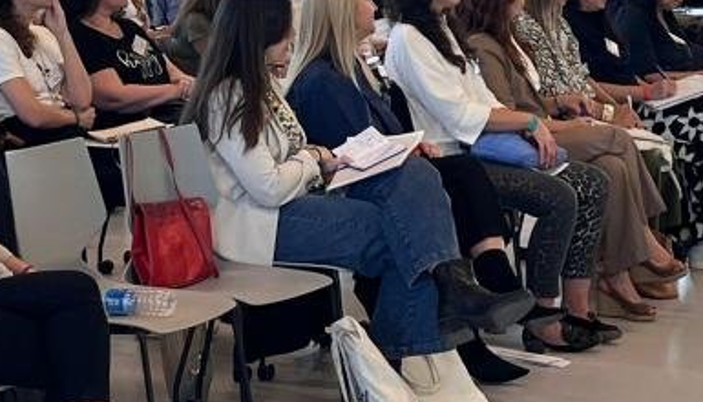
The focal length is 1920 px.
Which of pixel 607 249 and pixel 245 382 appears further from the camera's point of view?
pixel 607 249

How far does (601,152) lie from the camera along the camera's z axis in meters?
6.19

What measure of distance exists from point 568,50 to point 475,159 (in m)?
1.36

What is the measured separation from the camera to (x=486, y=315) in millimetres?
4955

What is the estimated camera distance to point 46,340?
381 cm

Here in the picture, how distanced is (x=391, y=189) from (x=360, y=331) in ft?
1.46

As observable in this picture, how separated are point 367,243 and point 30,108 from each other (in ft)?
4.46

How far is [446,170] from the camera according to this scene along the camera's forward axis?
548 cm

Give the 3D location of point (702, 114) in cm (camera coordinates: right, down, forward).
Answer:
(132, -33, 725)

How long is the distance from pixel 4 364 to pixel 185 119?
4.38 feet

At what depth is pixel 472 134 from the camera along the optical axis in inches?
230

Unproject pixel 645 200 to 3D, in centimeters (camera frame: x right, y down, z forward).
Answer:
(97, 0, 632)

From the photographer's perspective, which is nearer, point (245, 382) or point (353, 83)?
point (245, 382)

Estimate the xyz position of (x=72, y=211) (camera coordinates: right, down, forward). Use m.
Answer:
(-0.66, 0.02, 4.58)

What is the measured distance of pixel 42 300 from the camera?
3801mm

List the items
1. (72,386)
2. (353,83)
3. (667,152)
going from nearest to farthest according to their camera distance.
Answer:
(72,386) → (353,83) → (667,152)

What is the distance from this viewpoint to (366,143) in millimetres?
5111

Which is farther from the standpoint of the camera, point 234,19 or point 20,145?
point 20,145

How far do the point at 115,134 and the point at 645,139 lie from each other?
1865mm

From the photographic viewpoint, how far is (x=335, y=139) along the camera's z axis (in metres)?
5.30

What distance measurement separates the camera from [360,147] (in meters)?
5.09

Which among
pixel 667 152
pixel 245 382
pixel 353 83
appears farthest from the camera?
pixel 667 152

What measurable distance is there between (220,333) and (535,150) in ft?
3.67
